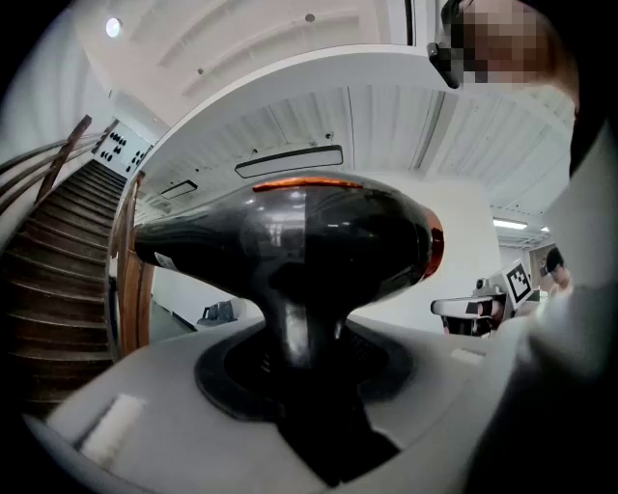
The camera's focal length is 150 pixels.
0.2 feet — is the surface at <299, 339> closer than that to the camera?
no
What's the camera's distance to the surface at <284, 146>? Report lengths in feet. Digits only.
5.0
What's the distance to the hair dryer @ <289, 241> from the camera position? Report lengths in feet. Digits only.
0.2
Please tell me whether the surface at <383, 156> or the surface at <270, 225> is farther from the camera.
surface at <383, 156>
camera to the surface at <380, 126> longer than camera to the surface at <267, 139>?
no
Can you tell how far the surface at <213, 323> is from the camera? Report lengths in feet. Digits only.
4.8
